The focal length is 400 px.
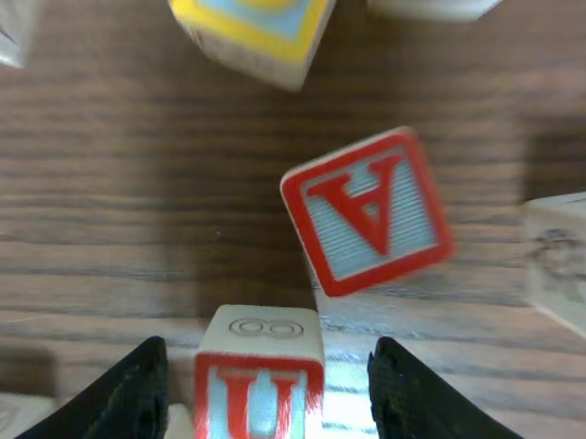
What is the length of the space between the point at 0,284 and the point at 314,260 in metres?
0.10

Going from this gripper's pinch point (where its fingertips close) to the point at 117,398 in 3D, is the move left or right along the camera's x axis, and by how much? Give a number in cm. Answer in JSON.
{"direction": "left", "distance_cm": 2.1}

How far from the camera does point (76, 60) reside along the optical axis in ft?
0.36

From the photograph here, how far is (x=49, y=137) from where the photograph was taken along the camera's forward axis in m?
0.11

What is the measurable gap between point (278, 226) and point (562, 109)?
3.24 inches

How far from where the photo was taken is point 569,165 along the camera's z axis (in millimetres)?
112

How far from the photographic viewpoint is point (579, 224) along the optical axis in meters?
0.09

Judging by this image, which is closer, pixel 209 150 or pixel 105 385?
pixel 105 385

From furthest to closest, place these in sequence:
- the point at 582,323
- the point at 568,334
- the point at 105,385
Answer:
the point at 568,334, the point at 582,323, the point at 105,385

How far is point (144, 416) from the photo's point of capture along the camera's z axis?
0.256 ft

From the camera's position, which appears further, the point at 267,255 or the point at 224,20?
the point at 267,255

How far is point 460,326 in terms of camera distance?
4.69 inches

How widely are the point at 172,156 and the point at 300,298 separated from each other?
0.06 metres

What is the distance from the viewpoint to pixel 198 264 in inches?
4.60

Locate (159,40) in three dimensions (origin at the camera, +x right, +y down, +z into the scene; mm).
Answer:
(-37, -50, 108)

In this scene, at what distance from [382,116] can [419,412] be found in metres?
0.07

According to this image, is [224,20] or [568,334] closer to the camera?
[224,20]

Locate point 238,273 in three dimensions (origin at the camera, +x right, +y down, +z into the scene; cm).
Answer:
(-1.6, 1.6, 11.7)

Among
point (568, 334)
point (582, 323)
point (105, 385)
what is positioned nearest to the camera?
point (105, 385)

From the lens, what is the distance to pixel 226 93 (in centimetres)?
11.0

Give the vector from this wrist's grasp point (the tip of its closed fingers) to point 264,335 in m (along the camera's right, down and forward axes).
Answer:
(0.000, -0.005, 0.003)

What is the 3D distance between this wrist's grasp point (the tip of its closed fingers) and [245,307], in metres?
0.02

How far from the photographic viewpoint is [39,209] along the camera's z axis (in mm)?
115

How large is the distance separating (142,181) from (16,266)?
0.163 feet

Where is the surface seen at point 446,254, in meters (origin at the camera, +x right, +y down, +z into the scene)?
(0.032, 0.007, 0.085)

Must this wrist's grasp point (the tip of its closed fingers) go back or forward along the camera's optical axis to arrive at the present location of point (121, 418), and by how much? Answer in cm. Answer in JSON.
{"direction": "back", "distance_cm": 3.0}

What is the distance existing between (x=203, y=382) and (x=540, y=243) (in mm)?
92
